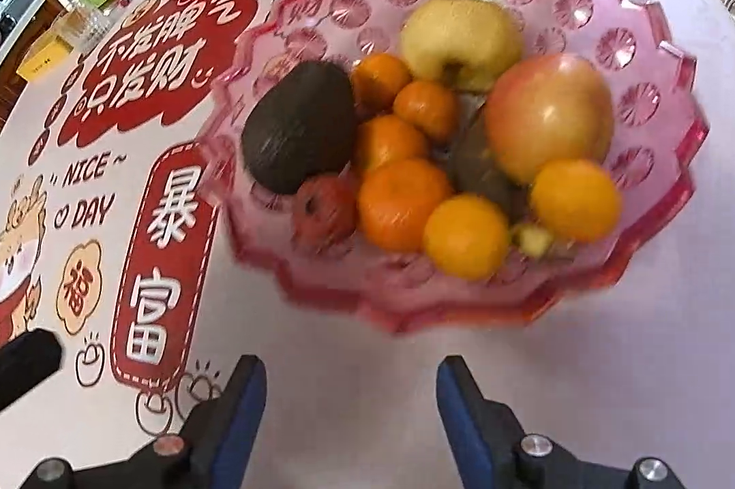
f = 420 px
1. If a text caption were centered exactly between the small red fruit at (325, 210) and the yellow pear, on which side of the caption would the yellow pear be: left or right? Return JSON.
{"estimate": "right"}
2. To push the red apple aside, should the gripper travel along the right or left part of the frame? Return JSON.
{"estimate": "right"}
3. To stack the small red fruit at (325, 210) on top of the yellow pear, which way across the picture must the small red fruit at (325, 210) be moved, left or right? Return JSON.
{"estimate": "right"}
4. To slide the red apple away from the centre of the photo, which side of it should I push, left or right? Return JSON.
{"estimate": "left"}
